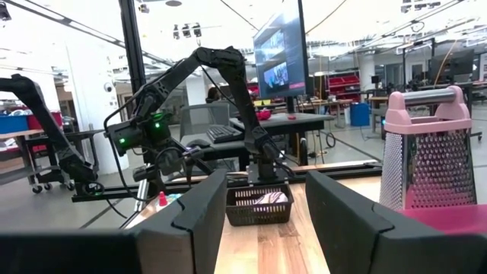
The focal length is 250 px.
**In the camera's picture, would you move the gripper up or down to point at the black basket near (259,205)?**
Down

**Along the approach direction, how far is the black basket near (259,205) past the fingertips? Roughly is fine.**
About 14 inches

